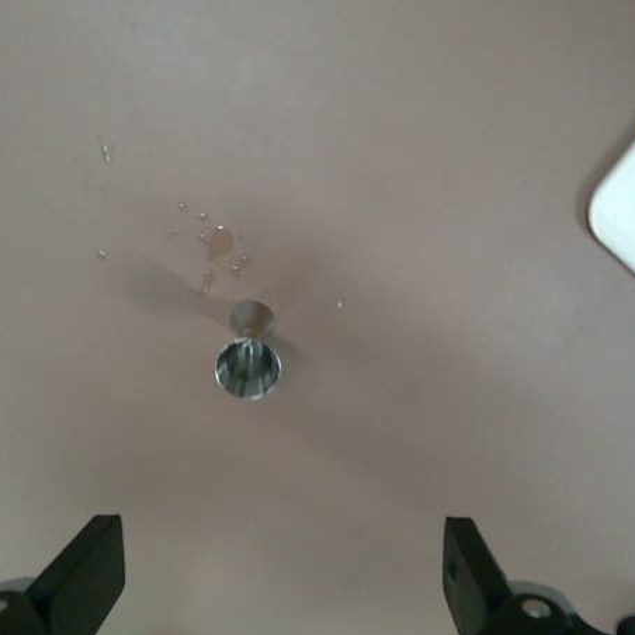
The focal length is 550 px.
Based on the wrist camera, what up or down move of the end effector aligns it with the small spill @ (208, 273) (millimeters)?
up 96
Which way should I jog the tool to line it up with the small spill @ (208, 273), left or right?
left
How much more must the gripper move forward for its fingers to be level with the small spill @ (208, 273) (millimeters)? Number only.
331
